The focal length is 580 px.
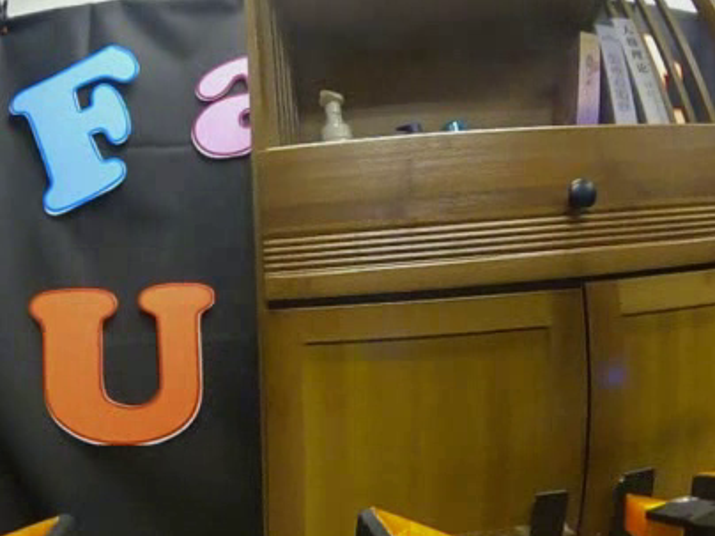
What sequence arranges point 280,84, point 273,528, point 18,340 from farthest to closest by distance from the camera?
1. point 18,340
2. point 280,84
3. point 273,528

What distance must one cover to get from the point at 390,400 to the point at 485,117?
664mm

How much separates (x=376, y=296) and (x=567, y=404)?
18.8 centimetres

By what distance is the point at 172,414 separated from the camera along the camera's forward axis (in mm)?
810

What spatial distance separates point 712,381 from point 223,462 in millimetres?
677

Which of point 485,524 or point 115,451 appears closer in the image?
point 485,524

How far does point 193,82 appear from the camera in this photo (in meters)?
0.91

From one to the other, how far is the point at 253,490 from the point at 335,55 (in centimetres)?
79.1

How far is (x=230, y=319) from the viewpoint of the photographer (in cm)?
83.3

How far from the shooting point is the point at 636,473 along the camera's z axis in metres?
0.42

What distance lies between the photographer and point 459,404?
0.43 meters

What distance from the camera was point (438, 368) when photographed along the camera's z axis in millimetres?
429

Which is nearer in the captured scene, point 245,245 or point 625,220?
point 625,220

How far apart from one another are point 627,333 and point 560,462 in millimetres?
130

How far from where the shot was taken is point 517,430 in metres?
0.43

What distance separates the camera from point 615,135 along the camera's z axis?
44.7 centimetres

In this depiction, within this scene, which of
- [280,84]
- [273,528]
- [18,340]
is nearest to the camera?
[273,528]

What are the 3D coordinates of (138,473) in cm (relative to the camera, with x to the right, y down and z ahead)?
(-33.3, 37.6, 79.6)

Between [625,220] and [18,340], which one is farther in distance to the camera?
[18,340]

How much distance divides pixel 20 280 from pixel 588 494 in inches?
34.30

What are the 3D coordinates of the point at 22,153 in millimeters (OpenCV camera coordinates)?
(-586, -238, 857)

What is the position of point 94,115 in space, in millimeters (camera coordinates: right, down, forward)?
(-448, -308, 878)

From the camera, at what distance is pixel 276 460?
0.42 metres
